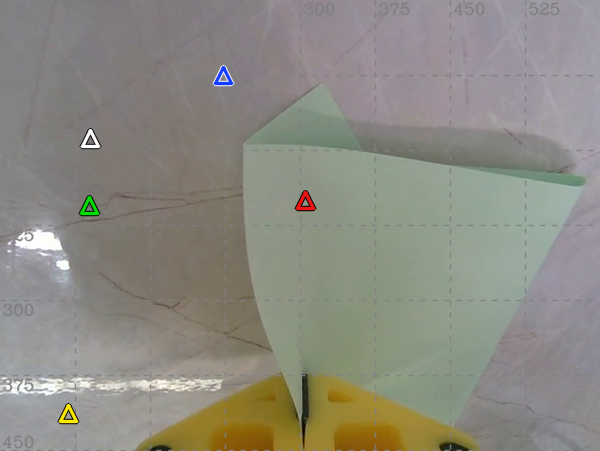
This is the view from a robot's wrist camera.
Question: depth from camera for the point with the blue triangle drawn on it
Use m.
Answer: 0.071

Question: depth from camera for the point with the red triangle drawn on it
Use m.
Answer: 0.086

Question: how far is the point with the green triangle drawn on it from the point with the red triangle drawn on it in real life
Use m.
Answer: 0.040

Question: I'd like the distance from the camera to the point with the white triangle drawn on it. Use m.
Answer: 0.070

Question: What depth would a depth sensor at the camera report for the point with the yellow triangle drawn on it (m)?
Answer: 0.096

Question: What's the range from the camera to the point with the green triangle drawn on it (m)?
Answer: 0.075

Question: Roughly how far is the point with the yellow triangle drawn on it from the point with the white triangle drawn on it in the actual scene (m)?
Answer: 0.066

